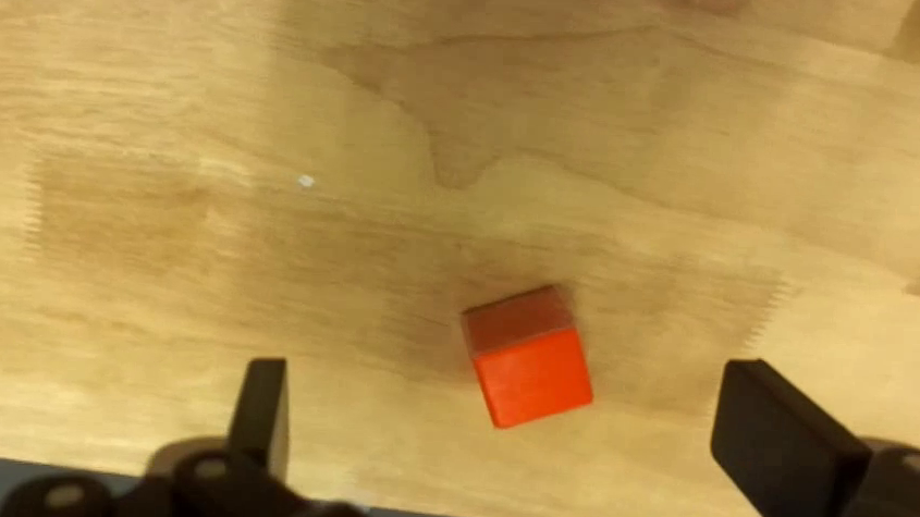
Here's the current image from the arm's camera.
Prompt: Would you mind estimating how wide the chunky red block at (520, 332) is?
(a) 3.6 centimetres
(b) 1.7 centimetres
Response: a

Prompt: From where this photo was taken, how far away is the chunky red block at (520, 332)?
(a) 46.5 centimetres
(b) 27.9 centimetres
Response: b

